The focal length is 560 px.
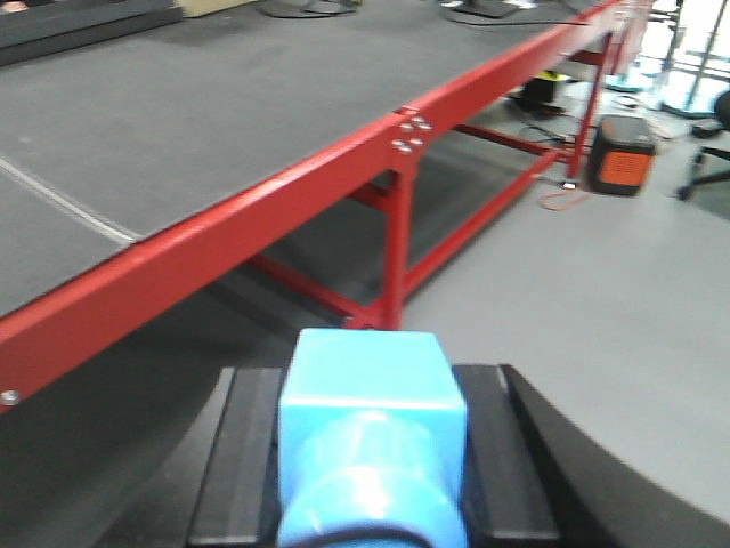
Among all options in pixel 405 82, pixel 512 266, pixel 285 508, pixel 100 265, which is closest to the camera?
pixel 285 508

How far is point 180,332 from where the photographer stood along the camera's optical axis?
1.681 m

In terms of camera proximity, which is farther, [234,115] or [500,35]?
[500,35]

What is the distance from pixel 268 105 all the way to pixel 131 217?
0.432 meters

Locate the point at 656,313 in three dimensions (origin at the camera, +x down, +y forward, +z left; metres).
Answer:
(0.181, 1.766, -0.914)

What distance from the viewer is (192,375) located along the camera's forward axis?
1.552m

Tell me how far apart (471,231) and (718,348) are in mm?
795

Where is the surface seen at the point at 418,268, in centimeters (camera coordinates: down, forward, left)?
(4.2, 172.8, -17.0)

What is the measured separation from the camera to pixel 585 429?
1422 mm

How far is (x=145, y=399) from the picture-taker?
4.889 ft

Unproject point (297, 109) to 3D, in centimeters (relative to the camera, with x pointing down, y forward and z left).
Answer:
(-28.8, 111.4, 12.9)

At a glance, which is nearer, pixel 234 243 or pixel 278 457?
pixel 278 457

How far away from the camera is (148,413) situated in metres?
1.455

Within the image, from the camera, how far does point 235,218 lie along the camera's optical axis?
0.833 meters

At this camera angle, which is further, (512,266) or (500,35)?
(512,266)

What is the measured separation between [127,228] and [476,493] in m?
0.772

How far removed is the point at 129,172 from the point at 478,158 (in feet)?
6.311

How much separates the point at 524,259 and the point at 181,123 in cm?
131.2

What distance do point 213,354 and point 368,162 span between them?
0.838m

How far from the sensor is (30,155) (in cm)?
96.1

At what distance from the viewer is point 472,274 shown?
190.8 centimetres

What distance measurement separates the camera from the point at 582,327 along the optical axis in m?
1.715

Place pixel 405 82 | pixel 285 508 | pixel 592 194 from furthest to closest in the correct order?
pixel 592 194 > pixel 405 82 > pixel 285 508
